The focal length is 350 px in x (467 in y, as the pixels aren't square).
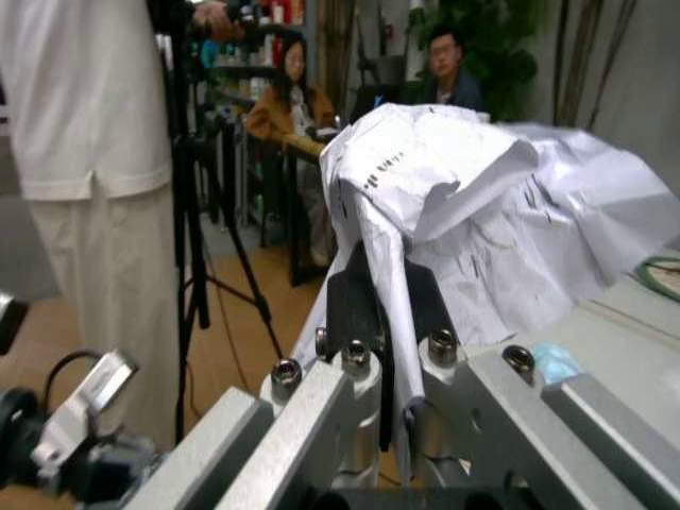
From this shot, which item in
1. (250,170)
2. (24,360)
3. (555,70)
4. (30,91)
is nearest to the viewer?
(30,91)

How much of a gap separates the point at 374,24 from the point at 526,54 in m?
1.434

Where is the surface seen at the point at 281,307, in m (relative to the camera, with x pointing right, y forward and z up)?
(-0.344, 2.067, -0.230)

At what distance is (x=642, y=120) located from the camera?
2048 millimetres

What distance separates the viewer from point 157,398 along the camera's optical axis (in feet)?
2.676

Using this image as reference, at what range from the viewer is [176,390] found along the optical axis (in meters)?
0.848

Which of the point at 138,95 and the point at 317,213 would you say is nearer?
the point at 138,95

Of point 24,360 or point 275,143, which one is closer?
point 24,360

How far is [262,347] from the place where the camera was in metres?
1.788

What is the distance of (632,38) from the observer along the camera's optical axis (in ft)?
6.701

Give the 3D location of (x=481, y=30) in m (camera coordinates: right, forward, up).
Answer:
(0.976, 2.336, 1.153)

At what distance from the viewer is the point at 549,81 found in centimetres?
247.4

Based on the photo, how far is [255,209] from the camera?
2942mm

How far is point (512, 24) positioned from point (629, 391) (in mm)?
2469

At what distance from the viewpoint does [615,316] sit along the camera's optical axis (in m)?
0.533

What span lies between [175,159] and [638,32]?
2.587 m

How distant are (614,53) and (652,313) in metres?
2.065

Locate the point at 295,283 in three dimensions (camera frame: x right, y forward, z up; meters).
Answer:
(-0.278, 2.260, -0.132)

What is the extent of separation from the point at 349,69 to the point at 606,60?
2058 millimetres

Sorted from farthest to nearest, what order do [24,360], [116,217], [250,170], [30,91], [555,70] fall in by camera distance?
[250,170] → [555,70] → [24,360] → [116,217] → [30,91]

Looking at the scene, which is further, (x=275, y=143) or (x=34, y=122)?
(x=275, y=143)

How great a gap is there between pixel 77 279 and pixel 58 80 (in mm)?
297

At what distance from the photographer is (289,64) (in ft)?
7.780
